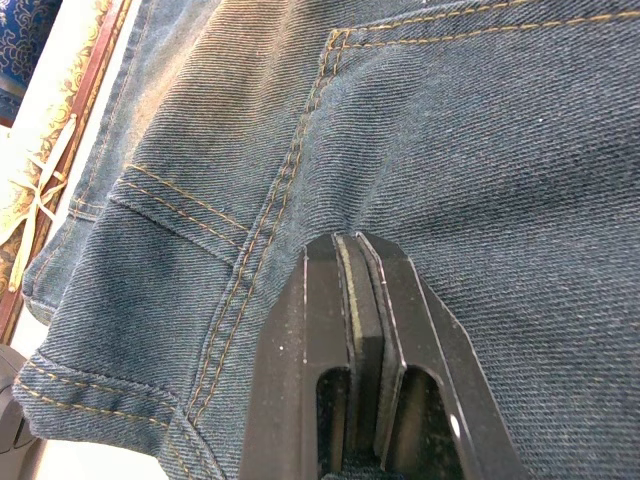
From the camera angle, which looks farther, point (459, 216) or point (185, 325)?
point (185, 325)

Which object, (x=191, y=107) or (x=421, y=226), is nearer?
(x=421, y=226)

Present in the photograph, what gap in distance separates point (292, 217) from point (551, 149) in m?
0.061

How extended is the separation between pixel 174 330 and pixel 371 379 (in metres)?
0.067

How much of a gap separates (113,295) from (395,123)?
87 millimetres

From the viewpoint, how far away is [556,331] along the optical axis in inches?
2.76

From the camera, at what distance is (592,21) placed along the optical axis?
0.076 metres

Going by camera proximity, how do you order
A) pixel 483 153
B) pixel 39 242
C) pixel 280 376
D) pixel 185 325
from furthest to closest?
pixel 39 242
pixel 185 325
pixel 483 153
pixel 280 376

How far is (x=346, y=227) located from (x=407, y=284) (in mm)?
32

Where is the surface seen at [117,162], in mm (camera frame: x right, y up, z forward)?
(-123, 47, 243)

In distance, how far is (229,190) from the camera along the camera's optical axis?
0.385 ft

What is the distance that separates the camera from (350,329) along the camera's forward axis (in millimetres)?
62

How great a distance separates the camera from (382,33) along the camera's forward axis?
4.31 inches

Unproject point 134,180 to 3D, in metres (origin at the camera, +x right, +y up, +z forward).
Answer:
(-0.053, 0.017, 0.115)

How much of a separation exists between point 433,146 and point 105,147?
0.784 ft

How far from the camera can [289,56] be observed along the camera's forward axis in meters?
0.126

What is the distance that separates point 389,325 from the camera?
61mm

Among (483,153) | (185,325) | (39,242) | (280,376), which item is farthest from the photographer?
(39,242)

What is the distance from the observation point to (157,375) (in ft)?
0.340

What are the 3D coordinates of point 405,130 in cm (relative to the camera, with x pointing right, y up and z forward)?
(2.2, 2.7, 9.7)

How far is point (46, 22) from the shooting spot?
32.0 cm

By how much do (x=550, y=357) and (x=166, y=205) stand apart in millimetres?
103
